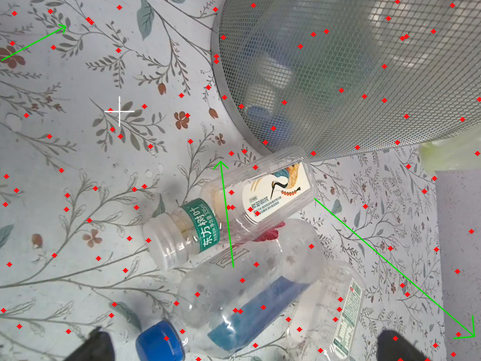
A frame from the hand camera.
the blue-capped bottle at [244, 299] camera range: 20.8 cm
